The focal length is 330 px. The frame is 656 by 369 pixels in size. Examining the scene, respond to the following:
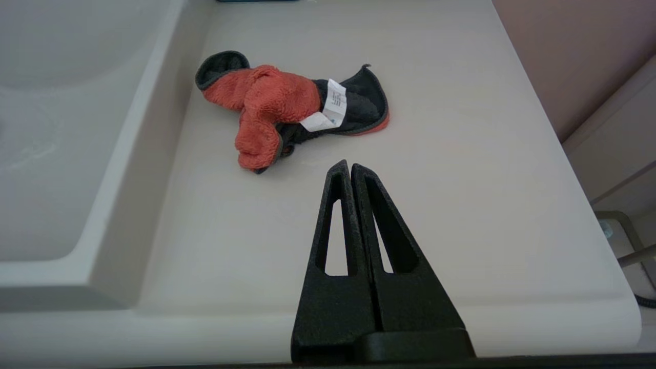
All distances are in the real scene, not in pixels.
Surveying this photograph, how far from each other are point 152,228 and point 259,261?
0.096 m

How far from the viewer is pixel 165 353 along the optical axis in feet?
0.774

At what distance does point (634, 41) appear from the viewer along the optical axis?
0.515 m

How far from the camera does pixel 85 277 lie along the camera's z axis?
0.207 m

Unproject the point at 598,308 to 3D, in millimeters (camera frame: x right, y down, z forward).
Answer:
(201, 92, 244)

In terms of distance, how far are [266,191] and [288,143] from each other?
0.157ft

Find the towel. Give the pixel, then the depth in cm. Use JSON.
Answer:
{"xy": [266, 99], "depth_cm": 26.9}

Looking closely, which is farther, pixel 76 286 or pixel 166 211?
pixel 166 211

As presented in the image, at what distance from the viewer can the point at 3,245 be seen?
1.037 ft

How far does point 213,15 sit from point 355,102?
0.771ft

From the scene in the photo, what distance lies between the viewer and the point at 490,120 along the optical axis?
1.088 ft

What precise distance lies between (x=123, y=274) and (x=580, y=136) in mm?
793

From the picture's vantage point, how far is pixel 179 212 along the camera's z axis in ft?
0.945

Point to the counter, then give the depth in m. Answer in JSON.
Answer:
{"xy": [461, 204], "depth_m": 0.288}

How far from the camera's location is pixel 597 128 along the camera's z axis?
61.6cm

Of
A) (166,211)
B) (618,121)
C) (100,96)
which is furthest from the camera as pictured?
(618,121)

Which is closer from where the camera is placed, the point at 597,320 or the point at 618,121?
the point at 597,320

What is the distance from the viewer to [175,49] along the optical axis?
320 mm

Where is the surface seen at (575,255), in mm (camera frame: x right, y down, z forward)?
(199, 56, 264)
